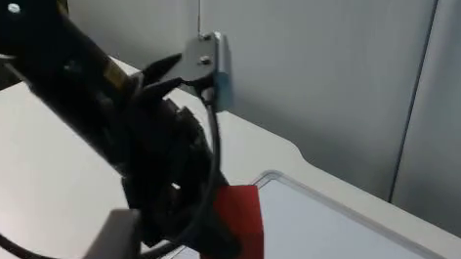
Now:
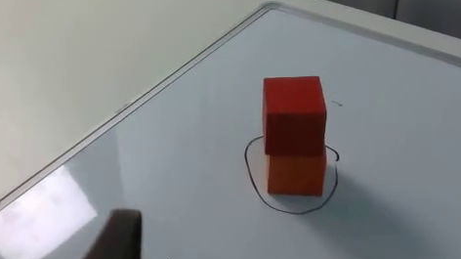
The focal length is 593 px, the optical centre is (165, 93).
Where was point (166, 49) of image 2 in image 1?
hidden
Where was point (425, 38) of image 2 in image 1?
[420, 233]
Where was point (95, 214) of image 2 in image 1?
out of view
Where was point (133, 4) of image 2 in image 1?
hidden
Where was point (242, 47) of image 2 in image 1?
hidden
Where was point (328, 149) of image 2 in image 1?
out of view
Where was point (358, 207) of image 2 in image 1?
out of view
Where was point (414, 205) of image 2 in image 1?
out of view
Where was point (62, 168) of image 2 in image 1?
out of view
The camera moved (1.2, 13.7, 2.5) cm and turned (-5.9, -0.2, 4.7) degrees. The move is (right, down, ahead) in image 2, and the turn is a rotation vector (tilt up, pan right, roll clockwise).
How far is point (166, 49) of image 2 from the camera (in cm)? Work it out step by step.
In image 1: hidden, so can't triangulate
Depth: about 77.0 cm
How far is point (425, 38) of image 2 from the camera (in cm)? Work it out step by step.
In image 1: (420, 233)
Lens distortion: small
Without the rotation = (420, 233) rotated by (5.9, 0.2, -4.7) degrees = (426, 149)
Shift in y = 149 - 38 = 111 px
Pixels from centre = 149 - 93 = 56 px
Depth = (focal length * move down - pixels from centre * move ahead) / shift = (593 * 13.7 - 56 * 2.5) / 111 = (8124.1 - 140) / 111 = 7984.1 / 111 = 71.9 cm
